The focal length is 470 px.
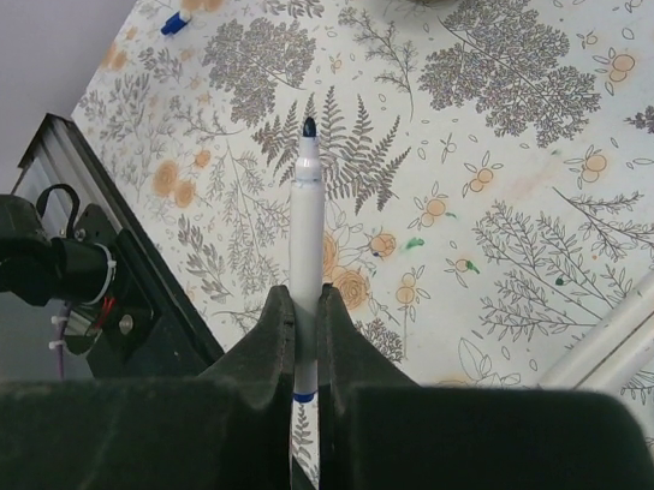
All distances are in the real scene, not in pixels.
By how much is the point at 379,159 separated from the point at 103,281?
311 mm

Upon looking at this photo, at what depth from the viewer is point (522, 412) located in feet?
0.112

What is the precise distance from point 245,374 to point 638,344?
225mm

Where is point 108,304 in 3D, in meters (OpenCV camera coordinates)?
(-0.225, 0.061, 0.480)

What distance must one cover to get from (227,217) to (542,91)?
26.6 cm

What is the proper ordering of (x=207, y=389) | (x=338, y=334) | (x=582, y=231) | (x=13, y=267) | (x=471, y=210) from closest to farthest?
(x=207, y=389)
(x=338, y=334)
(x=582, y=231)
(x=471, y=210)
(x=13, y=267)

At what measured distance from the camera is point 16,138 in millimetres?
653

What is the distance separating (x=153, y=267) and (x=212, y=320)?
105 millimetres

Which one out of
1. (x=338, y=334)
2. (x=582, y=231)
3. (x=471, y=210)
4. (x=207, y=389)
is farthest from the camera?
(x=471, y=210)

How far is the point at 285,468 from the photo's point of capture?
0.202ft

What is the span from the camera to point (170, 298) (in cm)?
44.5

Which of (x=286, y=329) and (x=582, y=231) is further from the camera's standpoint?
(x=582, y=231)

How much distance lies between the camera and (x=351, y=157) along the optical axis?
35.9 cm

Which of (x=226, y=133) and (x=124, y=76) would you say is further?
(x=124, y=76)

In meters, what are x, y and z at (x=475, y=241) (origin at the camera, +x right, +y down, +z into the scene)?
(0.091, -0.002, 0.294)

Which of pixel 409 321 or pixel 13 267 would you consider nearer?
pixel 409 321

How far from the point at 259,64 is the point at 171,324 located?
0.845ft

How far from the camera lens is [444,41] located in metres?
0.334

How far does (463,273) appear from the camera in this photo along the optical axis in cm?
29.4

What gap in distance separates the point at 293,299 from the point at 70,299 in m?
0.413

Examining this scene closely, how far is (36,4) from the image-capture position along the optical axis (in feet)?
1.862

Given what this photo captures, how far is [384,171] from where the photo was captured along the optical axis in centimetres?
34.0

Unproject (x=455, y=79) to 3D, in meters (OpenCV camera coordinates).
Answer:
(0.088, -0.114, 0.324)
